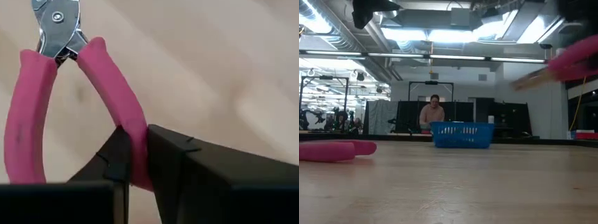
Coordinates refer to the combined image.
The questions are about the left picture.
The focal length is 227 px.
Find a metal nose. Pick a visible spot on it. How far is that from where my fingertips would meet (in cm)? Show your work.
Where the fingertips would meet: at (140, 136), depth ≈ 10.9 cm
Metal nose: at (56, 8), depth ≈ 10.4 cm
Ahead = object depth − fingertip depth = 10.4 − 10.9 = -0.5 cm
Right of the fingertips ≈ -3.9 cm
Down from the fingertips ≈ -6.0 cm
Distance = √(ahead² + right² + down²) = √((-0.5)² + (-3.9)² + (-6.0)²) = 7.2 cm
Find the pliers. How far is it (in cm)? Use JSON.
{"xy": [129, 124], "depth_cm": 9.4}
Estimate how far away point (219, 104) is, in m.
0.220
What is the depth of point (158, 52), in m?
0.226
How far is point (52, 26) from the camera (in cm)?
10.3
